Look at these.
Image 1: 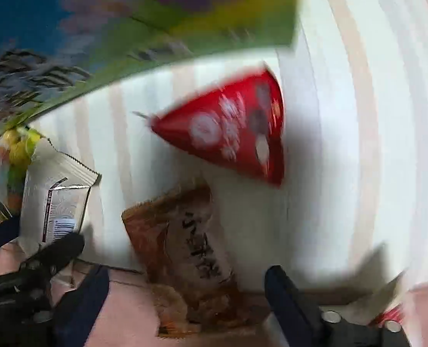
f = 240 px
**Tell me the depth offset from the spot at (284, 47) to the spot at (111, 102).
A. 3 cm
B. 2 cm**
A

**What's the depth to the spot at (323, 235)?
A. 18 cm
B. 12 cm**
B

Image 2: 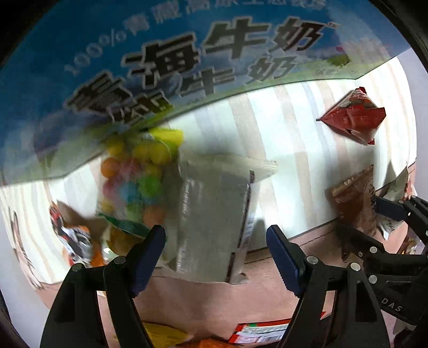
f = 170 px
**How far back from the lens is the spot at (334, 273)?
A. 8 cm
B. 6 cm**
B

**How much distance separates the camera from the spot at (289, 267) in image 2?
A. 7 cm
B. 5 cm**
A

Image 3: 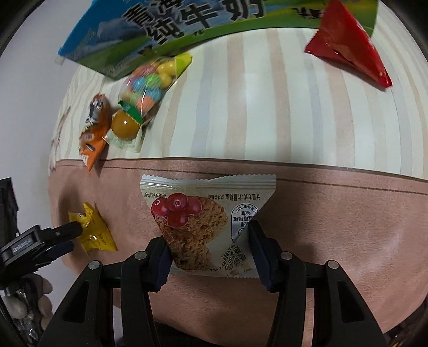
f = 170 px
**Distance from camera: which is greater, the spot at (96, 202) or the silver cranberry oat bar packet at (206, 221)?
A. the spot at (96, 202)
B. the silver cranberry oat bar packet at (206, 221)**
A

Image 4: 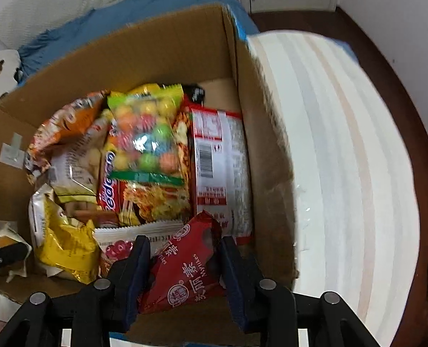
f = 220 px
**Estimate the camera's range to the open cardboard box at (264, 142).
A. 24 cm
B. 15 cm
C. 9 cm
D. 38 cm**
B

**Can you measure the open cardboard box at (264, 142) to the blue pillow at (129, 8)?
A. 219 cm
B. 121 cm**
B

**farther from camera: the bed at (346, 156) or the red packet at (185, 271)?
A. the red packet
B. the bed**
B

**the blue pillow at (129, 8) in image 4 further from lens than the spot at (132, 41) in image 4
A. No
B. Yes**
B

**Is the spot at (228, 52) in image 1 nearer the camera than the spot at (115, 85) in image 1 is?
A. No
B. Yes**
B

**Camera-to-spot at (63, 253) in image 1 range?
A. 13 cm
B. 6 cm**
A

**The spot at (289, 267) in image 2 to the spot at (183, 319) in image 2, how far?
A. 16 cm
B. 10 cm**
A

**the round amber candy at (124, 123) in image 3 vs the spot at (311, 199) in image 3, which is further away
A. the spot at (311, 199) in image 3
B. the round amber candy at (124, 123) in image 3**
B

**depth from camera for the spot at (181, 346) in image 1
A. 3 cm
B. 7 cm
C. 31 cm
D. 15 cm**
D

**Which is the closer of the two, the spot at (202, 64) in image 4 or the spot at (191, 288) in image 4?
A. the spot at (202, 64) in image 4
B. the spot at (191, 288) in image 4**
B

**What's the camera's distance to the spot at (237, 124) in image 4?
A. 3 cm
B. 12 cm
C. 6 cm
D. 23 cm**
D

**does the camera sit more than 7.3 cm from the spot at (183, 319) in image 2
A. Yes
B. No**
A

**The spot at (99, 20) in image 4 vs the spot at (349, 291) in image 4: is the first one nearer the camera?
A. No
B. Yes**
A

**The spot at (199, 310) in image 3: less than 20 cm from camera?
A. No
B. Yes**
B

